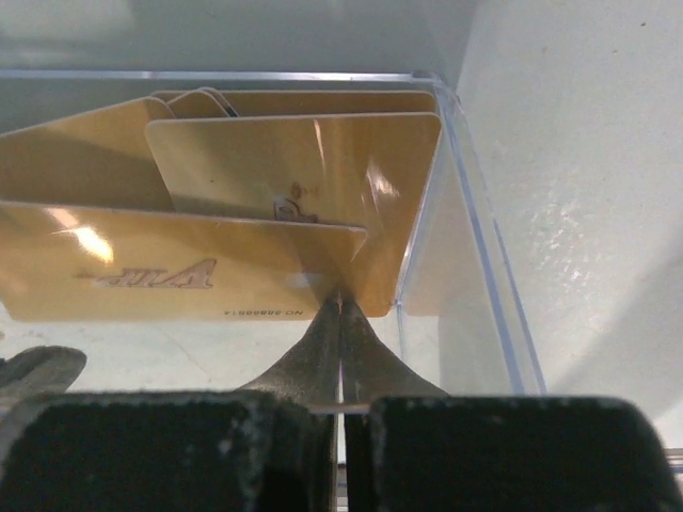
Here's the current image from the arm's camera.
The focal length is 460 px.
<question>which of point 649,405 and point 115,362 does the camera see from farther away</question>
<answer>Point 649,405.</answer>
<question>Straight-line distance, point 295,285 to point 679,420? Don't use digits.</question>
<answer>Thirty centimetres.</answer>
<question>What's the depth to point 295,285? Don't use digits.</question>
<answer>Thirteen centimetres.</answer>
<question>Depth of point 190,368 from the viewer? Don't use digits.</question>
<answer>Twenty centimetres.</answer>
